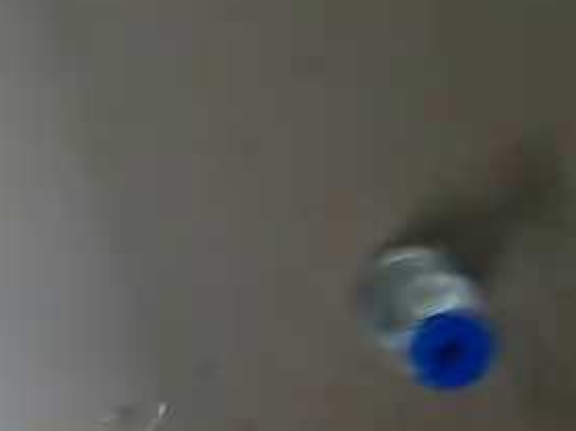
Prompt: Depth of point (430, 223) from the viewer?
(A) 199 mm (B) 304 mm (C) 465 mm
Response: C

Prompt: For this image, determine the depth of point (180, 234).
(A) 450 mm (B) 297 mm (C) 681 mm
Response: A

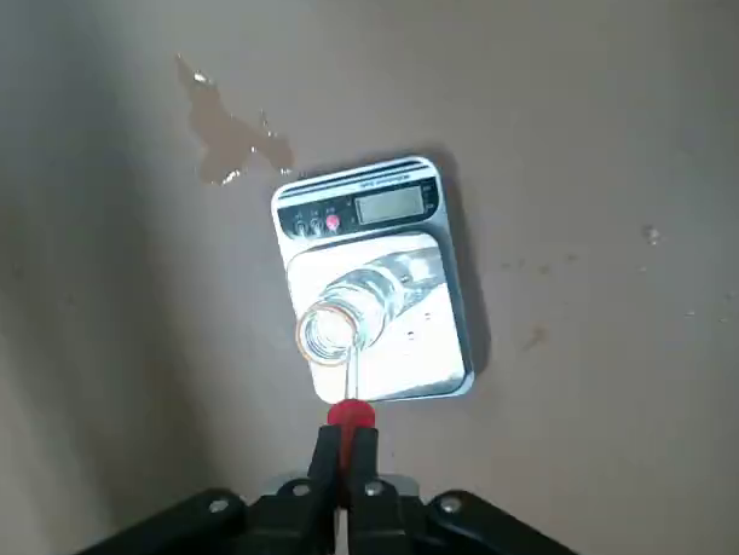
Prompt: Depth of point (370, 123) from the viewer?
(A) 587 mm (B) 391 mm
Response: B

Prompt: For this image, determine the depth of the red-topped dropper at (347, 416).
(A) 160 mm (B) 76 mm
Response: A

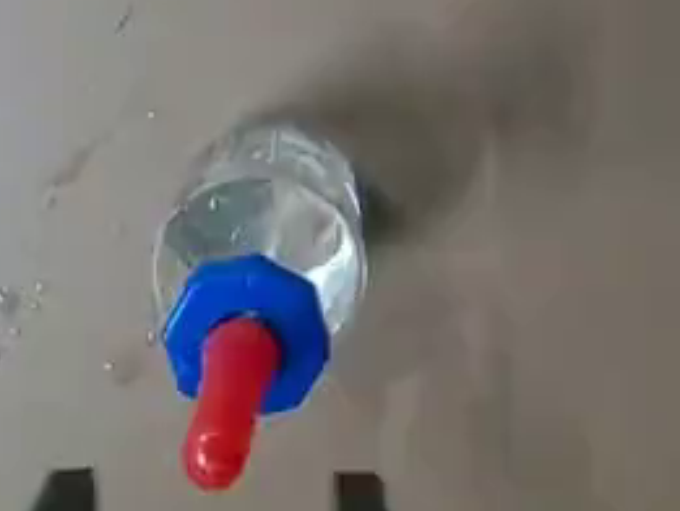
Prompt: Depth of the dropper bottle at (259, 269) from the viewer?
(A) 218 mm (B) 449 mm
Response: A

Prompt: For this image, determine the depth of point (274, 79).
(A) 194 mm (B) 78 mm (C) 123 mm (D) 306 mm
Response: D

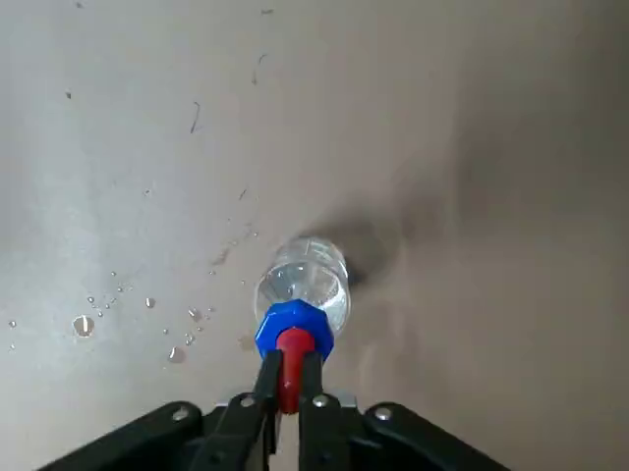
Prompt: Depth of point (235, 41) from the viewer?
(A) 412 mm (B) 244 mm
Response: B

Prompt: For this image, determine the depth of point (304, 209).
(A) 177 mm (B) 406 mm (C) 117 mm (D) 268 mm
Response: D

